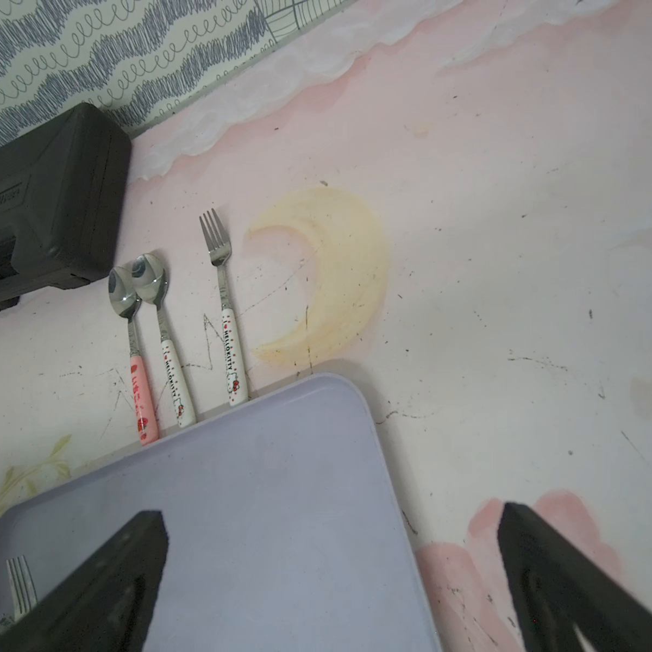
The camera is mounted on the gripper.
The gripper should back off from the fork @ (x=219, y=245); which way should it move sideways? Format: JSON

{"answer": "right"}

Looking at the image, are the gripper's fingertips to the left or to the right of the lilac tray @ (x=291, y=571)? Format: JSON

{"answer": "right"}

What is the depth of the fork @ (x=219, y=245) relative to the lilac tray @ (x=291, y=571), as seen from the camera: closer or farther? Format: JSON

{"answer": "farther"}

Toward the fork @ (x=219, y=245), does the lilac tray @ (x=291, y=571) need to move up or down in the image? Format: JSON

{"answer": "up"}

